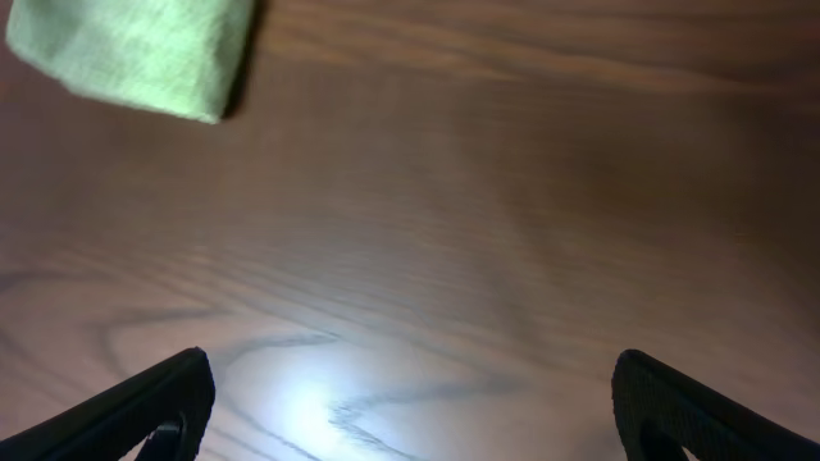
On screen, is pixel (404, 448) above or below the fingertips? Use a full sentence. In the shot, pixel (404, 448) is below the fingertips.
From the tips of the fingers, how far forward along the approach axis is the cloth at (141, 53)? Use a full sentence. The remaining forward travel before the fingers are even with the cloth at (141, 53) is 0.216 meters.
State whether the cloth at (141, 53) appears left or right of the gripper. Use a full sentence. To bring the tool in line with the cloth at (141, 53), nudge it left.
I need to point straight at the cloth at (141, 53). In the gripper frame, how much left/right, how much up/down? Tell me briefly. Move 0.173 meters left and 0.064 meters up.
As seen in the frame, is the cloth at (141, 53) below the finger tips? No.
